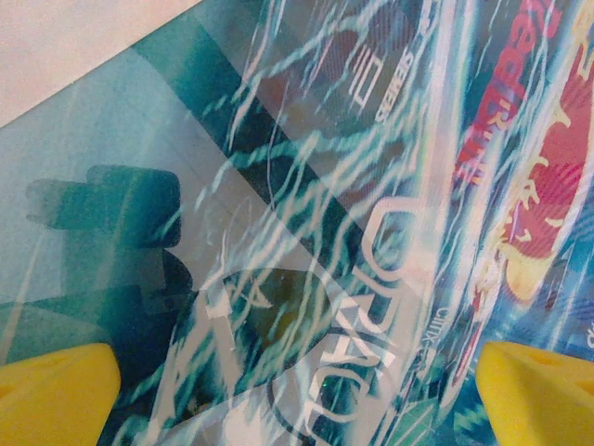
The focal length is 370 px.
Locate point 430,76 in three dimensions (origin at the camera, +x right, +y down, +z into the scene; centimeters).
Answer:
(5.2, -5.5, 13.6)

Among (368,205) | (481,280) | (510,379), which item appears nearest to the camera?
(510,379)

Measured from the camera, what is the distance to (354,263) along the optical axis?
0.408ft

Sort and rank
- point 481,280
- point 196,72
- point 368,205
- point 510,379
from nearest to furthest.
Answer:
point 510,379 → point 196,72 → point 368,205 → point 481,280

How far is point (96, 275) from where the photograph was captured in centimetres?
9.2

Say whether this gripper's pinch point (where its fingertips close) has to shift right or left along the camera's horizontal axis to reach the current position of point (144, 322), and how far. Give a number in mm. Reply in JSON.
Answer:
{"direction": "left", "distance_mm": 40}

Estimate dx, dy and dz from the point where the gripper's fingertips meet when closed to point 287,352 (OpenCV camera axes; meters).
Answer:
(-0.002, 0.005, 0.022)

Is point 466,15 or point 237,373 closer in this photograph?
point 237,373

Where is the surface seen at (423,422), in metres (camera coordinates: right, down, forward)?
(0.051, 0.077, 0.140)

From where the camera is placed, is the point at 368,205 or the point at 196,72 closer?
the point at 196,72

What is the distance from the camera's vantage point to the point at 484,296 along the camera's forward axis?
0.499ft

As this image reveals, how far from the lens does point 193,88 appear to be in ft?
0.33

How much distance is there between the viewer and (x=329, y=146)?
0.391ft

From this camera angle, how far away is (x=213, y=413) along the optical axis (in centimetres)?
10.6

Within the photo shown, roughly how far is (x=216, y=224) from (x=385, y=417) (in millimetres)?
94

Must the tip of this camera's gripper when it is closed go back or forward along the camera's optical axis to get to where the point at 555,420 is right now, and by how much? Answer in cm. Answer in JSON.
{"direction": "back", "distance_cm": 2.6}

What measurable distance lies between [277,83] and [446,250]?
0.295 ft

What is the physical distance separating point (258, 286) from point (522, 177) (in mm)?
129

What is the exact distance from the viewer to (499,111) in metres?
0.15

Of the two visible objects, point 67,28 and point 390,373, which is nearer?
point 67,28

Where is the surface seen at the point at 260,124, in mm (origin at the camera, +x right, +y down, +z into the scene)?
(-9, -30, 109)

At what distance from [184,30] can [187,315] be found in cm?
7.9

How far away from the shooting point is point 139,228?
0.315 feet

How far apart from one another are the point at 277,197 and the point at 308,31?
0.05 meters

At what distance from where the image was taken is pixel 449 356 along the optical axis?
0.14m

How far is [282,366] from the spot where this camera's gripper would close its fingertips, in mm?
24
